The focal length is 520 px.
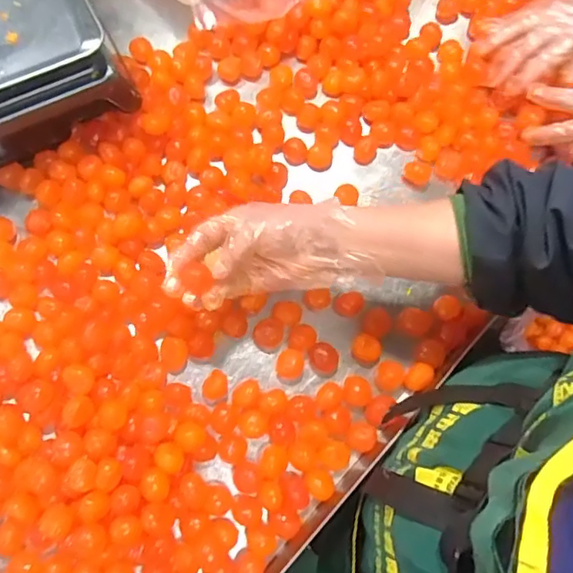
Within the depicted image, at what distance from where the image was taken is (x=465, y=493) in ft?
1.23

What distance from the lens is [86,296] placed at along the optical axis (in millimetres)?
534

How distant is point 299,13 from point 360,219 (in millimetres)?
351

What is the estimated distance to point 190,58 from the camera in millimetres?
625

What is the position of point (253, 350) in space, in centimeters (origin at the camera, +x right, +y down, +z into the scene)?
(-3.7, 6.7, 56.9)

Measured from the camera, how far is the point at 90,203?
0.56 metres

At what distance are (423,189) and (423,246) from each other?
21.1 centimetres

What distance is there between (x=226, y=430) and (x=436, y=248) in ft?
0.89

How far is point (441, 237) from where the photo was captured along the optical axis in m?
0.44

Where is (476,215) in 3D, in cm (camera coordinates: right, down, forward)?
(14.9, -5.8, 43.2)

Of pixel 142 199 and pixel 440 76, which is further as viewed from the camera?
pixel 440 76

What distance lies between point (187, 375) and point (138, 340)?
0.07m

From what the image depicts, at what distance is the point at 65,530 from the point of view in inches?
18.37

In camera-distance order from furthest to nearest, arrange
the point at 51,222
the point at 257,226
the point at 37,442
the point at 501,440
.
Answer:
the point at 51,222 → the point at 37,442 → the point at 257,226 → the point at 501,440

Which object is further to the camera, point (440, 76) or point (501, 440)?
point (440, 76)

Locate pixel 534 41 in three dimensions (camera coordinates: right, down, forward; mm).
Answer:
(288, -288, 632)

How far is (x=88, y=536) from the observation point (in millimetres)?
464

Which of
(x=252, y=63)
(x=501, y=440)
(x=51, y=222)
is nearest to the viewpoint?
(x=501, y=440)

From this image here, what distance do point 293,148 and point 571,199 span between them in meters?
0.31

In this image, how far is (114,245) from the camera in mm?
559

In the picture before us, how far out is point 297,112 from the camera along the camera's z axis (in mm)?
634

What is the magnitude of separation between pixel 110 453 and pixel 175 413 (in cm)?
7.1

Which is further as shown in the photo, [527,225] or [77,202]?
[77,202]
